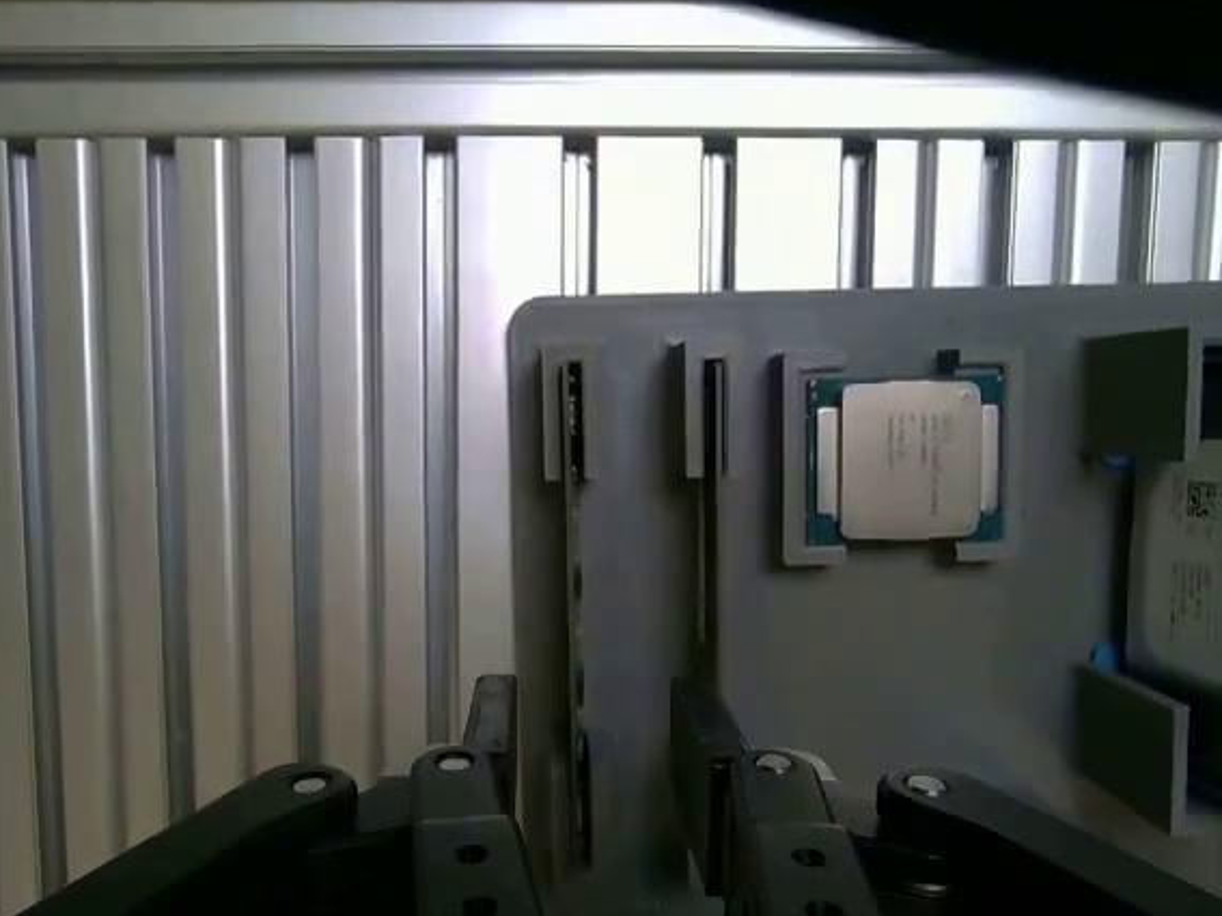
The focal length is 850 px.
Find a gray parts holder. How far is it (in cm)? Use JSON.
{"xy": [884, 658], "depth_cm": 24.3}
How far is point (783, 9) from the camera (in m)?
0.239
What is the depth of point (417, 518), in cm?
24.9
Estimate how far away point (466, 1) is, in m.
0.239
